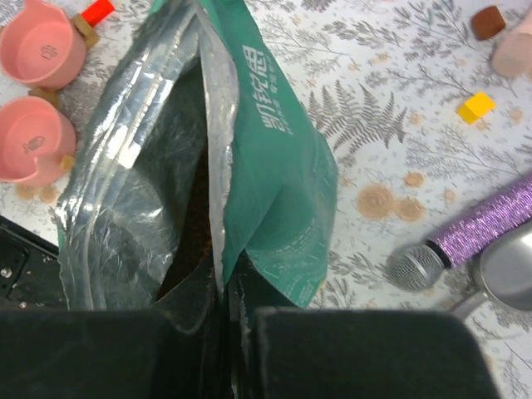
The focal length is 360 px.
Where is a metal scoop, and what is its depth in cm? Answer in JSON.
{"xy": [524, 273], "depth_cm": 39.5}
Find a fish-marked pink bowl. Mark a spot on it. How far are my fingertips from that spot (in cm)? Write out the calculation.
Where the fingertips would meet: pixel (226, 247), depth: about 14.9 cm
Fish-marked pink bowl: pixel (42, 45), depth: about 56.0 cm
Ahead = object depth - fingertip depth = 56.0 - 14.9 = 41.1 cm
Right of the fingertips: about -29.1 cm
Down from the fingertips: about -26.7 cm
Straight-line distance = sqrt(ahead^2 + right^2 + down^2) = sqrt(41.1^2 + (-29.1)^2 + (-26.7)^2) = 57.0 cm
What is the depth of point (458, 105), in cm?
45.6
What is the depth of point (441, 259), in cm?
39.8
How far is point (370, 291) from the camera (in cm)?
43.6
